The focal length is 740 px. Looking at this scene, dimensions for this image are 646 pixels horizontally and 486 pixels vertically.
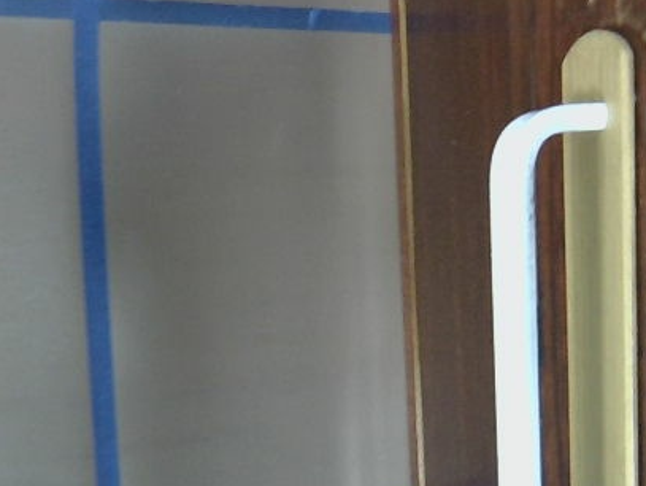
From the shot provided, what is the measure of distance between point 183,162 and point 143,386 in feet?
0.34

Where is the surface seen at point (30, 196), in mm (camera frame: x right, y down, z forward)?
(-123, -20, 312)

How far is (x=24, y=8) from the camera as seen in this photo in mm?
310

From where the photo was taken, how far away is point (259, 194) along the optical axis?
1.127 ft

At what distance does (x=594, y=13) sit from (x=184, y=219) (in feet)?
0.63

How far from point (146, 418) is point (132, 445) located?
1.3 centimetres

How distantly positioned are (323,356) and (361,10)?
0.17 m

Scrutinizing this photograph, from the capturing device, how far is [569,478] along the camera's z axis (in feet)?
0.77

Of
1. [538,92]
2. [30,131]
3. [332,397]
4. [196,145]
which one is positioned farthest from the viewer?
[332,397]

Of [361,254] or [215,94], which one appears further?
[361,254]

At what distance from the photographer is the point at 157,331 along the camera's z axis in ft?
1.08

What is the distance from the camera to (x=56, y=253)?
0.32 meters

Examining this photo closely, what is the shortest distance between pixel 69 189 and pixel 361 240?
136 millimetres

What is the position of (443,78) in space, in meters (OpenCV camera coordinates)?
(0.051, -0.069, 0.314)

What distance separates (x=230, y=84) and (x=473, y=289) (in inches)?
5.61

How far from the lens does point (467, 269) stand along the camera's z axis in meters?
0.30

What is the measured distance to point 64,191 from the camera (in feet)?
1.04

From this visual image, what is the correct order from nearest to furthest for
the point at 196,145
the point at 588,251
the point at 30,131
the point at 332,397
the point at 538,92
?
the point at 588,251, the point at 538,92, the point at 30,131, the point at 196,145, the point at 332,397

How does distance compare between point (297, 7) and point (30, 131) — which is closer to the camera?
point (30, 131)

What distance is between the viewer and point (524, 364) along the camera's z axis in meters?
0.21

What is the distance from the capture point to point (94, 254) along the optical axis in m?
0.32

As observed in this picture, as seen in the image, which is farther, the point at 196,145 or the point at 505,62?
the point at 196,145

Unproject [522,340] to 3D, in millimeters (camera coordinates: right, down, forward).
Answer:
(57, 28, 209)
